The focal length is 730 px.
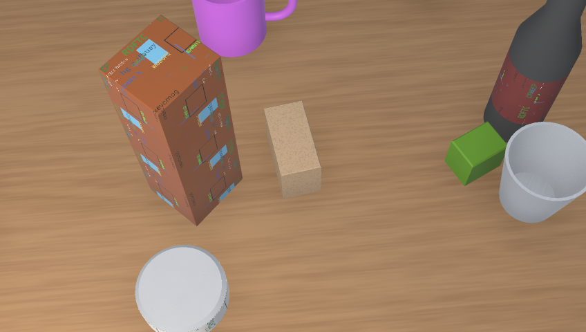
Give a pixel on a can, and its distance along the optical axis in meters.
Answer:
[182,290], 0.671 meters

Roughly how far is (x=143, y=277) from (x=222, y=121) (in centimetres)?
16.6

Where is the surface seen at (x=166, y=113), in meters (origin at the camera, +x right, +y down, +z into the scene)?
(-0.096, -0.040, 0.556)

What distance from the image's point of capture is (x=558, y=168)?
728mm

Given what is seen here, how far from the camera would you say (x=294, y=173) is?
70.5cm

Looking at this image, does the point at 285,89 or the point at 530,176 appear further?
the point at 285,89

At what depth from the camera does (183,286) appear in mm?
673

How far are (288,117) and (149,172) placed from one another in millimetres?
147

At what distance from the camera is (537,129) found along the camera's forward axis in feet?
2.293

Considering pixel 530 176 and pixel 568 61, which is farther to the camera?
pixel 530 176

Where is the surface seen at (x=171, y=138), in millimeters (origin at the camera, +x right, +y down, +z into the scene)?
(-98, -22, 585)

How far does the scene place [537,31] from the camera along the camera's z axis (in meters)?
0.639

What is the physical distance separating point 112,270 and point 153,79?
0.241 m

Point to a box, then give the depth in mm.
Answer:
(293, 149), 715 mm

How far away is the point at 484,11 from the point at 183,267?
0.463 m

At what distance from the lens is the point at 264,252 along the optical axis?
0.724 m

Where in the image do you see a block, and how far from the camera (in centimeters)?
(475, 153), 72.1 centimeters

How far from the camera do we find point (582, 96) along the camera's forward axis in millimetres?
800

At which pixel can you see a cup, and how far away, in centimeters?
(542, 171), 74.6 centimeters

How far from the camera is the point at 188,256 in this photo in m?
0.686
